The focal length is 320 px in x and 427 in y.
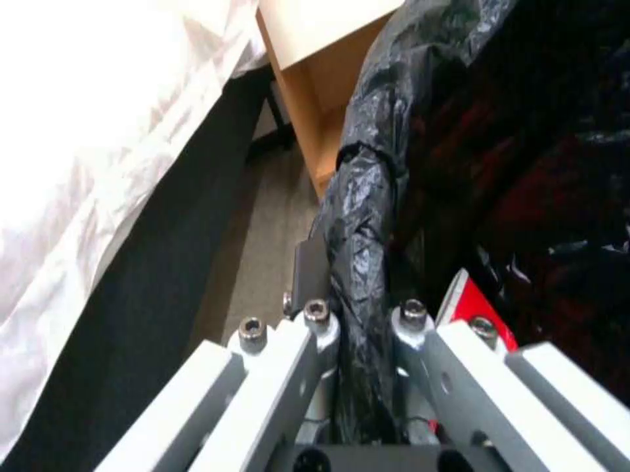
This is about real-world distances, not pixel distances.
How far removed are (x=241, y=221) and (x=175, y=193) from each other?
0.529 m

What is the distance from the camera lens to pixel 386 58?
0.401ft

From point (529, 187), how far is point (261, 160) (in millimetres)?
1036

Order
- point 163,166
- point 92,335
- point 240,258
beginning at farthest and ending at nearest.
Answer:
point 240,258 > point 163,166 > point 92,335

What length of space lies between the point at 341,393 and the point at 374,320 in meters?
0.021

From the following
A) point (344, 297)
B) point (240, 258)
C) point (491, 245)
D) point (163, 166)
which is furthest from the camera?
point (240, 258)

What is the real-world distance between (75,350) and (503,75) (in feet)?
1.137

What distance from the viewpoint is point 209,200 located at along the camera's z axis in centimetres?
52.2

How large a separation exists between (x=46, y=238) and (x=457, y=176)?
0.914 ft

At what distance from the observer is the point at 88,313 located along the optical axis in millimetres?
291

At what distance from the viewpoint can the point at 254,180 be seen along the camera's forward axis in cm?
110.1

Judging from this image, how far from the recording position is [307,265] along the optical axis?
0.387 feet

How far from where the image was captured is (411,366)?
3.78 inches

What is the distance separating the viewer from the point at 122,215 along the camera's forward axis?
324mm

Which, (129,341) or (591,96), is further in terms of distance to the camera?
(129,341)

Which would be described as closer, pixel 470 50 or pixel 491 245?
pixel 470 50

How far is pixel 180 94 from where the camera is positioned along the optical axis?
407mm

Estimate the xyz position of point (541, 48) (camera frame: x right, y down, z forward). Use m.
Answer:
(0.108, -0.067, 0.152)

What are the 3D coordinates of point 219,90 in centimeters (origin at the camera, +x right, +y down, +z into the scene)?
(-14.8, -16.8, 49.9)

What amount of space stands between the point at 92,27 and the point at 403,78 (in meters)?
0.312

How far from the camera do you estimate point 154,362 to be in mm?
357

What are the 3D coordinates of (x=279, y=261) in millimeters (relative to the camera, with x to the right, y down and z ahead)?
(-85, 50, 787)

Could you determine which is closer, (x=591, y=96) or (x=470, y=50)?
(x=470, y=50)
